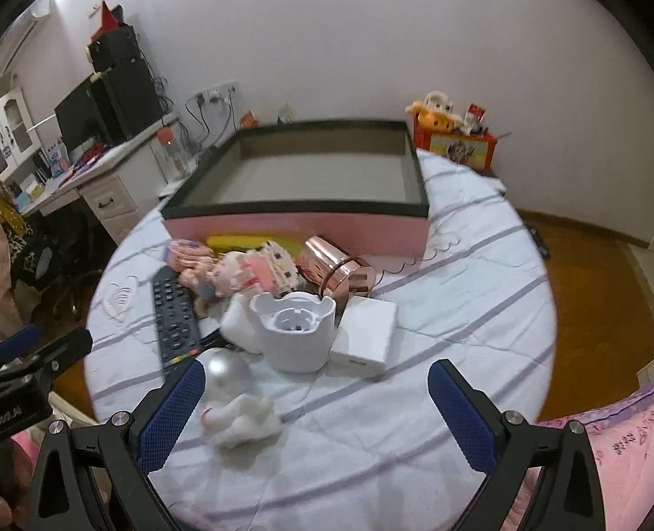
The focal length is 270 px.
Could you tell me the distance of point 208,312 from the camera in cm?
23.0

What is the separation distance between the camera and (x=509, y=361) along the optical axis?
16.5 centimetres

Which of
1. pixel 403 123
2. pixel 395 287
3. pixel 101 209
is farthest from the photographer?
pixel 101 209

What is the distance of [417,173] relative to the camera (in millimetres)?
265

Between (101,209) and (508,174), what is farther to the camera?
(508,174)

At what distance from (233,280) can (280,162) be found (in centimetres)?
26.9

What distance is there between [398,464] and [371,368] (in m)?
0.070

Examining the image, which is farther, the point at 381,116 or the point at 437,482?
the point at 381,116

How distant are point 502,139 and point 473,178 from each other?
1087mm

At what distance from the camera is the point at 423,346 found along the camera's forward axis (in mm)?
185

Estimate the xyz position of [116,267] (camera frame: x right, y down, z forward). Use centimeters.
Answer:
(-28.7, -0.3, 28.5)

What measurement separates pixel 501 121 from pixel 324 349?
138.7 cm

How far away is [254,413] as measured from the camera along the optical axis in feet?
0.448

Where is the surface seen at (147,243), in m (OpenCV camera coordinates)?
(-0.247, -0.036, 0.310)

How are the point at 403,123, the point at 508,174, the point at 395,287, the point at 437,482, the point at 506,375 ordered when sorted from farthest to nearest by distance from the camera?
the point at 508,174 → the point at 403,123 → the point at 395,287 → the point at 506,375 → the point at 437,482

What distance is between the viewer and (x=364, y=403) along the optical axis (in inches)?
6.38

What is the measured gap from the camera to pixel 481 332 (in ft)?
0.611

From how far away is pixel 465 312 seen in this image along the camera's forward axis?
0.659ft

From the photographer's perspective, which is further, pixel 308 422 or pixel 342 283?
pixel 342 283

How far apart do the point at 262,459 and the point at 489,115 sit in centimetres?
143.5

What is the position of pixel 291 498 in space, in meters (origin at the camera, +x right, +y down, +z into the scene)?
(-0.021, 0.145, 0.120)

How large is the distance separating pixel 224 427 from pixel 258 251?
5.01 inches

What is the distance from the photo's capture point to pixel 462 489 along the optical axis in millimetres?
110
